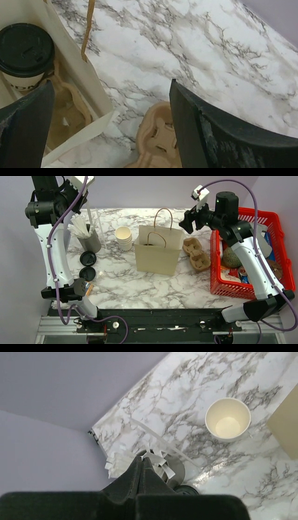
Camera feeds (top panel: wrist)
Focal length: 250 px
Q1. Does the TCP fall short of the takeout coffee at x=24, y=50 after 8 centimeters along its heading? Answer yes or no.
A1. Yes

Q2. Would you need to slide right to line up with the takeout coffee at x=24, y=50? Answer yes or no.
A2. No

